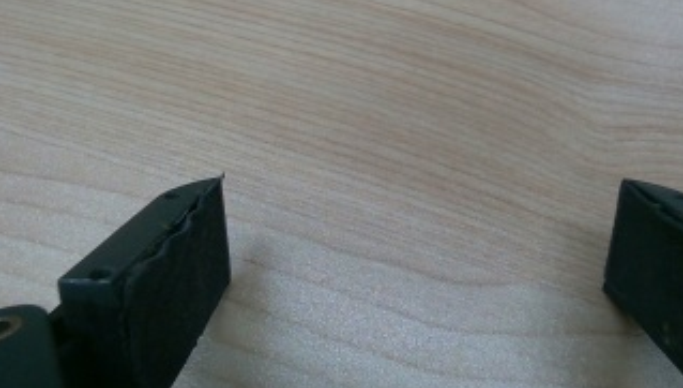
The camera sees the spot at pixel (x=78, y=52) at a depth of 0.141m.
By my estimate, the spot at pixel (x=245, y=86) is 0.130m from the camera.
The depth of the spot at pixel (x=656, y=65) is 0.122m.
The spot at pixel (x=572, y=361) and the spot at pixel (x=187, y=140) sit about 0.103m from each other.
Given the spot at pixel (x=572, y=361) and the spot at pixel (x=461, y=24), the farther one from the lens is the spot at pixel (x=461, y=24).
The spot at pixel (x=380, y=243) has a depth from the camera of 0.106m.
In camera coordinates, the spot at pixel (x=187, y=140) has a depth of 0.123m.
